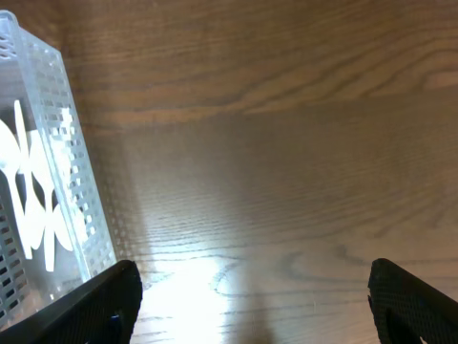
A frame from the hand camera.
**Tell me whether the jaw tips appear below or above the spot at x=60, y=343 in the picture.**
above

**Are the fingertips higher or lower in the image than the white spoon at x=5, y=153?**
lower

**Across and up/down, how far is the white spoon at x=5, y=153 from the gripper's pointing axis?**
11 inches to the left and 2 inches down

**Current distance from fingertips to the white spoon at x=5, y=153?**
15 inches

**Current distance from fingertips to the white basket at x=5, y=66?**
15 inches

